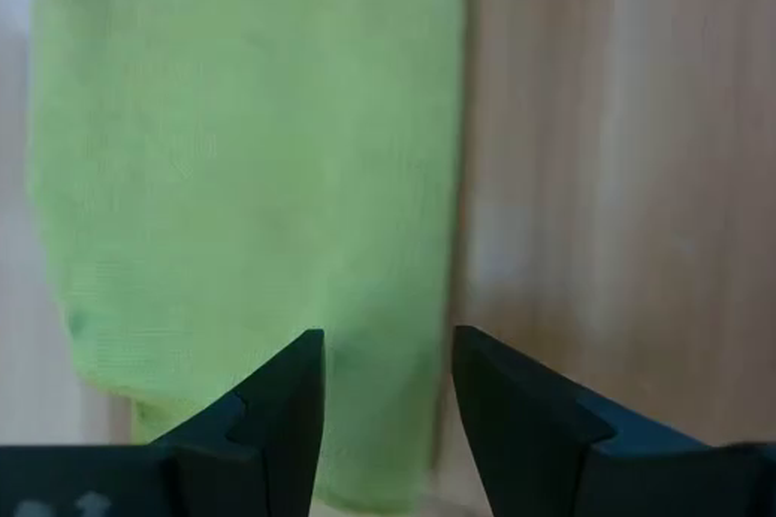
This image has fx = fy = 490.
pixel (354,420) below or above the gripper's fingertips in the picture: below
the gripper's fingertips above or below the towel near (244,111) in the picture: below
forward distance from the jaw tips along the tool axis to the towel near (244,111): 58 millimetres
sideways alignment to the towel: 40 millimetres left
